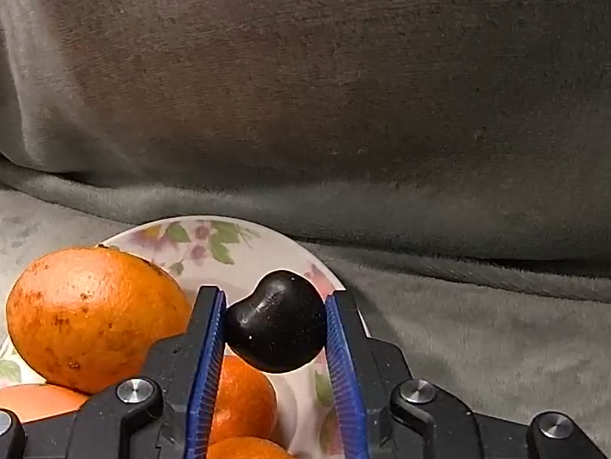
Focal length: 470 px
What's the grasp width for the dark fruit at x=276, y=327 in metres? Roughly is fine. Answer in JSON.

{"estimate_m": 0.03}

